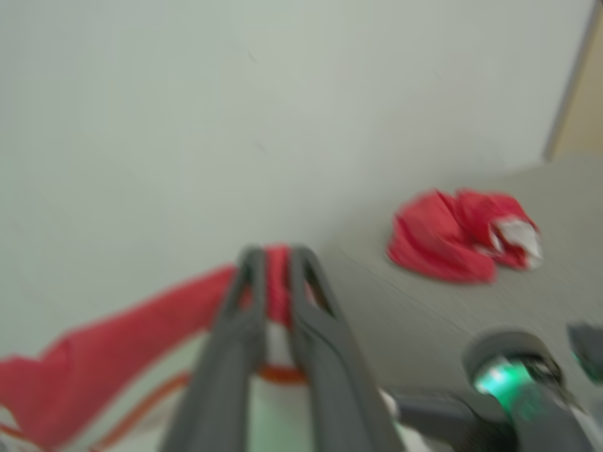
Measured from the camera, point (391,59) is 89.2 centimetres away.
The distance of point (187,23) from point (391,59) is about 48.9 centimetres.
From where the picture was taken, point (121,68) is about 55.0 centimetres away.
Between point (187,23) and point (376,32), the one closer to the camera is point (187,23).
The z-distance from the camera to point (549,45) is 131.6 centimetres.
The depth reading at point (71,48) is 50.0 centimetres.
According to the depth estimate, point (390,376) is 56.7 centimetres from the camera.
